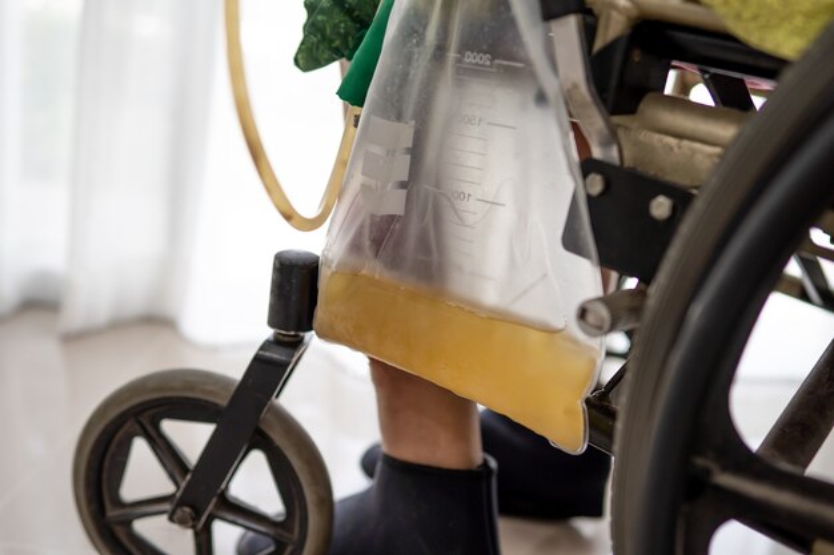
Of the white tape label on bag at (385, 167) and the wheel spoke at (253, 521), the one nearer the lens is the white tape label on bag.
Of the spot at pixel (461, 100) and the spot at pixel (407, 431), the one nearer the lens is the spot at pixel (461, 100).
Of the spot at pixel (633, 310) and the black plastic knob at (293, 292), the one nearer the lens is the spot at pixel (633, 310).
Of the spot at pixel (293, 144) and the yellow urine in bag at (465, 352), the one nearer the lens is the yellow urine in bag at (465, 352).
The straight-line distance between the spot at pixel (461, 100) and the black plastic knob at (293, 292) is 0.234m.
